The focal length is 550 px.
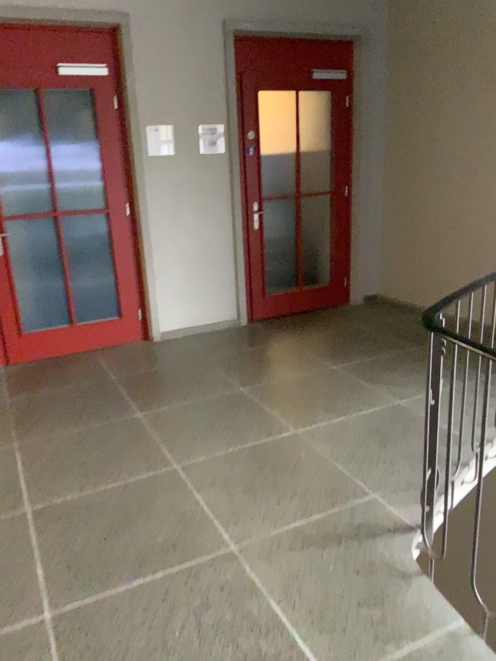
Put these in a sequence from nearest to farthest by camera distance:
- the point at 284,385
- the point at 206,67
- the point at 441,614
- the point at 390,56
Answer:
the point at 441,614
the point at 284,385
the point at 206,67
the point at 390,56

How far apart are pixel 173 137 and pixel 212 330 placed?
1.62 metres

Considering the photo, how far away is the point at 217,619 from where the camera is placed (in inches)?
70.5

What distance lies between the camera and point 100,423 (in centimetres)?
321

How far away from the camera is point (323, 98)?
489cm

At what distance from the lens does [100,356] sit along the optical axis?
4.34m

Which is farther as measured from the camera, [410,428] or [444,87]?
[444,87]

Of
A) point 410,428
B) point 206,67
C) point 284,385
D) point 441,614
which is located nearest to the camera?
point 441,614

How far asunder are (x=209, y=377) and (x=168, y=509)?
4.87 ft

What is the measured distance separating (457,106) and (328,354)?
2196mm

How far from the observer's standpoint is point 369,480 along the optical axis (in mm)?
2520

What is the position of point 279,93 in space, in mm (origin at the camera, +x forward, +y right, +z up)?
(4668, 273, 1958)

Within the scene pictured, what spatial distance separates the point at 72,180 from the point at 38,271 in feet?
2.38

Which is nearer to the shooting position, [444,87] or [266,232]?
[444,87]

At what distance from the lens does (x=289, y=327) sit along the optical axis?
481 cm

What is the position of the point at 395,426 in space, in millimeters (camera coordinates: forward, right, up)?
(3021, 816, -566)

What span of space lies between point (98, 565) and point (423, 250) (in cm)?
381

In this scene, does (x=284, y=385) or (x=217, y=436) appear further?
(x=284, y=385)

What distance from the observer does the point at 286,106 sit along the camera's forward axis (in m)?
4.73

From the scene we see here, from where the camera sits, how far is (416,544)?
7.02 ft

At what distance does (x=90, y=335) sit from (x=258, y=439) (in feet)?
6.84

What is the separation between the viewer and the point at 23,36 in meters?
3.76

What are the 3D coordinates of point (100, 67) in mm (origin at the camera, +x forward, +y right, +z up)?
(4004, -1065, 1868)
